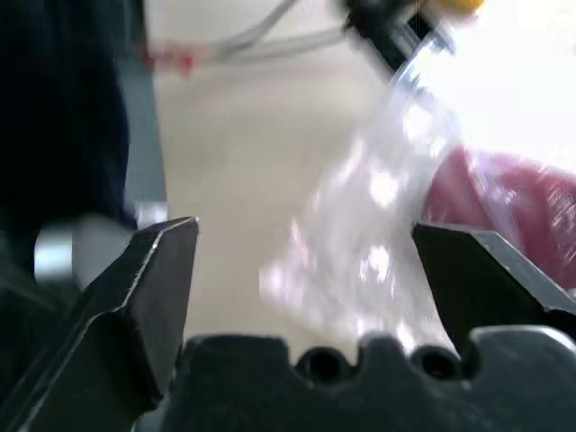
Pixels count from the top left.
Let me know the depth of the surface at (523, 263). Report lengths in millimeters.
68 mm
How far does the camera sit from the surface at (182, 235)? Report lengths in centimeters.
8.7 cm
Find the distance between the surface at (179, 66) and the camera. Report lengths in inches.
14.4 in
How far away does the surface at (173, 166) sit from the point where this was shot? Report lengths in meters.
0.284 m
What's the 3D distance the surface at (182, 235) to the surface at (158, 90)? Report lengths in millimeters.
300 mm
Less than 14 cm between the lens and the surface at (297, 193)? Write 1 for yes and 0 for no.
0
